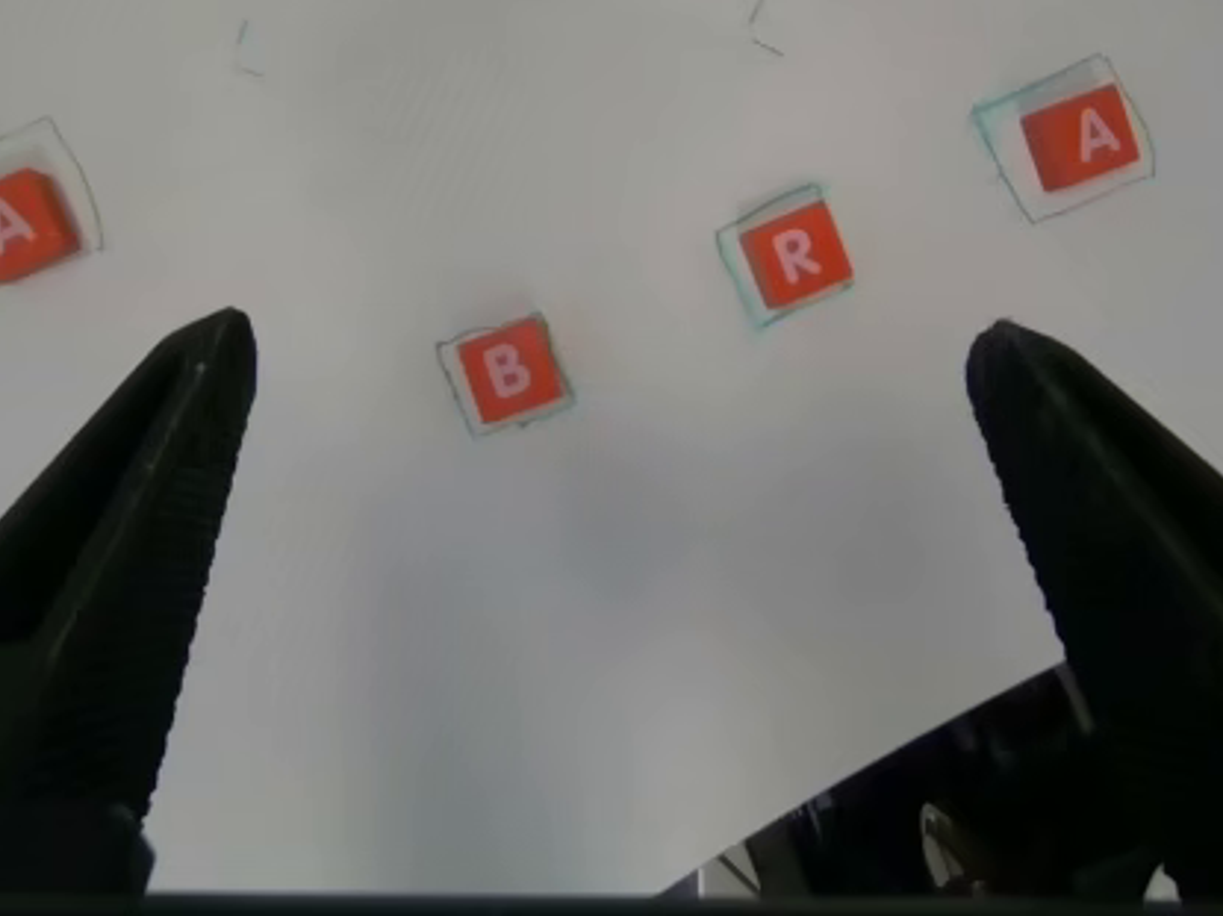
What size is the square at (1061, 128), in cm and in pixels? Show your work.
Actual size ≈ 5.0 cm
Endpoints: (1041, 81), (1094, 202)
Size in pixels = √((1094 - 1041)² + (202 - 81)²) = 132 px
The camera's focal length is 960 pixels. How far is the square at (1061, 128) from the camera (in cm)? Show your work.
Depth = focal length · actual size / size in pixels = 960 · 5.0 / 132 = 36.4 cm
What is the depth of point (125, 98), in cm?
33.2
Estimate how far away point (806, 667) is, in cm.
35.4
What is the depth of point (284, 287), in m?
0.338
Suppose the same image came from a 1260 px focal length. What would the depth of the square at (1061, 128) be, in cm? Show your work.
Depth = focal length · actual size / size in pixels = 1260 · 5.0 / 132 = 47.7 cm
